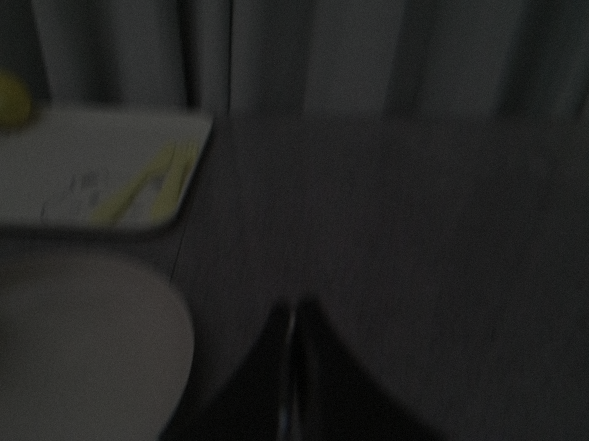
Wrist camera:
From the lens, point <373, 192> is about forty-nine centimetres away.
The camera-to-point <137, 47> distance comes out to sixty-two centimetres.
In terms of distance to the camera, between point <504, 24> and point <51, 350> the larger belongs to point <504, 24>.
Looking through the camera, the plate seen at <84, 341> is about thirty-one centimetres away.
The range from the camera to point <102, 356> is thirty centimetres.
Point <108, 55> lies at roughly sixty-five centimetres from the camera.
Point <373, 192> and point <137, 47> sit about thirty-eight centimetres from each other.
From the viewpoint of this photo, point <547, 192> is fifty centimetres away.
